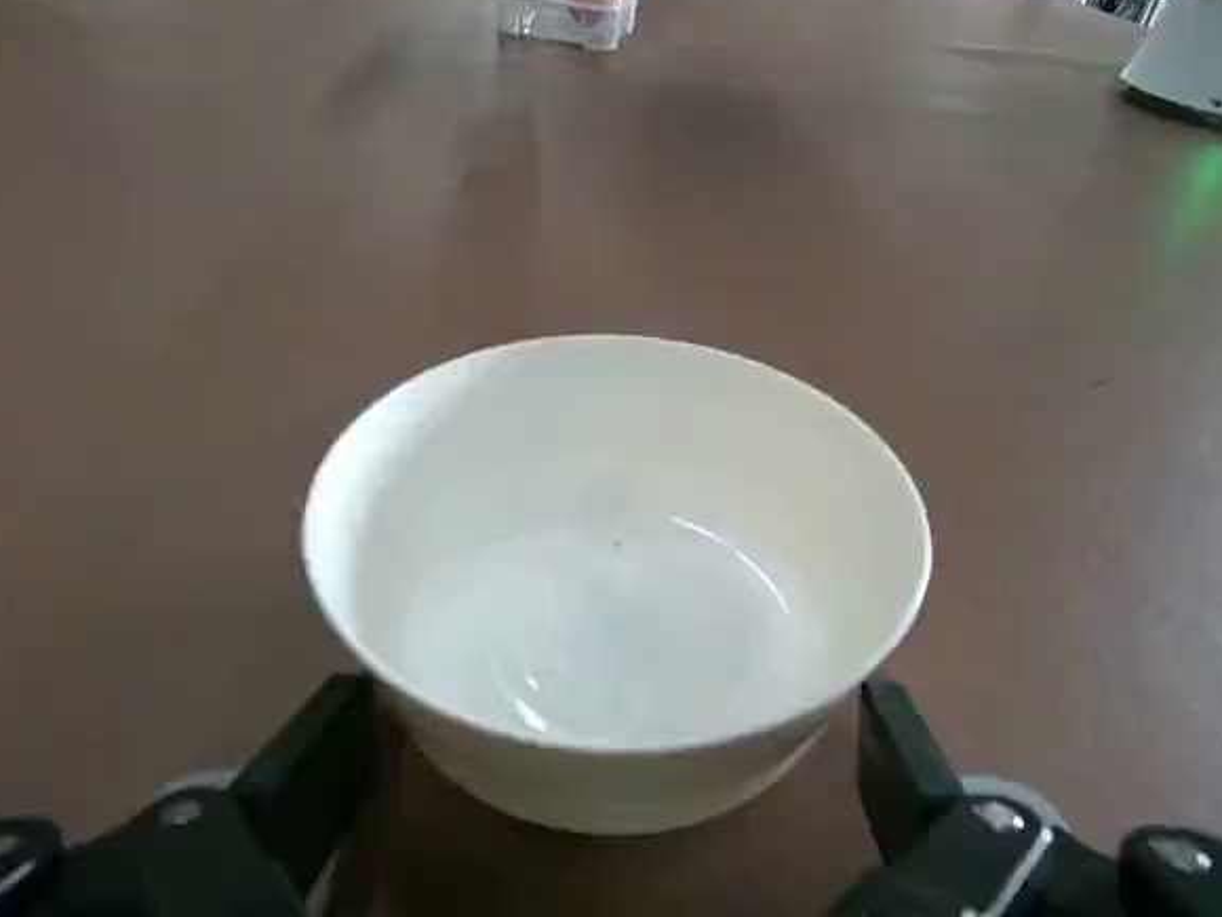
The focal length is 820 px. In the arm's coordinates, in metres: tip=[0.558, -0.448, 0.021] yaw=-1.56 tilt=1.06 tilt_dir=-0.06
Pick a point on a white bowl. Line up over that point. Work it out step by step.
White bowl: at (620, 559)
Where the gripper would land: (615, 725)
Gap right in the picture ≈ -0.001 m
Gap up in the picture ≈ 0.040 m
Picture right, in the arm's axes = (cos(yaw), sin(yaw)) = (cos(-1.56), sin(-1.56)) = (0.011, -1.000)
Picture up, in the arm's axes = (-sin(yaw), cos(yaw)) = (1.000, 0.011)
Move = gap right · picture right + gap up · picture up = -0.001 · (0.011, -1.000) + 0.040 · (1.000, 0.011) = (0.040, 0.001) m
Target = tip + move = (0.558, -0.448) + (0.040, 0.001) = (0.598, -0.447) m
Distance to move = √(0.040² + 0.001²) = 0.040 m
Already lined up (within 0.02 m)? 0.040 ≥ 0.02, so no
